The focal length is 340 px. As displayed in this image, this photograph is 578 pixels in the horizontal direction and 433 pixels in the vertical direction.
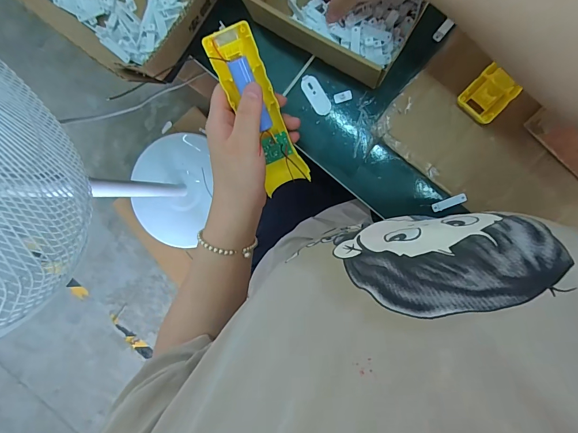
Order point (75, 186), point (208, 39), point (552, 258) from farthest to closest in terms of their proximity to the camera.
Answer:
point (75, 186), point (208, 39), point (552, 258)

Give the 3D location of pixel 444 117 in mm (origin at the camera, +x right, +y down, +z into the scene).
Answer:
(173, -111, 379)

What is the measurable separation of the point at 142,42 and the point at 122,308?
113.4cm

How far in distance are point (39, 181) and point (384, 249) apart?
36.6 cm

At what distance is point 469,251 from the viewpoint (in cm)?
22.0

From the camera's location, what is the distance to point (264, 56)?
40.9 cm

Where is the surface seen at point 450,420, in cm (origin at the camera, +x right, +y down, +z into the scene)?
(6.4, 8.0, 13.4)

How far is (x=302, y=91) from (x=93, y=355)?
1.40 m

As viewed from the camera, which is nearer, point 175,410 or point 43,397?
point 175,410

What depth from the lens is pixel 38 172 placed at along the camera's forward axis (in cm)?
36.7

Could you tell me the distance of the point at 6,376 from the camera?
1352mm

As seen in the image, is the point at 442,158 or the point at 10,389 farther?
the point at 10,389

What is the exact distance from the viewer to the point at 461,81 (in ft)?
1.21

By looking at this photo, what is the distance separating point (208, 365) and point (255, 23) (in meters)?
0.37

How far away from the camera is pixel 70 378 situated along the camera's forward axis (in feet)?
4.52

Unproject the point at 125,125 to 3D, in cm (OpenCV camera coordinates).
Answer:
(-57.1, -31.7, 118.5)

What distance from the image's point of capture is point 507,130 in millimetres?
370

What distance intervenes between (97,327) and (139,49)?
122.0 cm

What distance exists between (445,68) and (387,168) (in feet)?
0.40

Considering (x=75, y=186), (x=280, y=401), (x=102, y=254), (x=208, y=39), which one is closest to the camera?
(x=280, y=401)

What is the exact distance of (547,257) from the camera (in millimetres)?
195

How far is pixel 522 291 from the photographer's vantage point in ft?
0.59

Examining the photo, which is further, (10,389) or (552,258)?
(10,389)
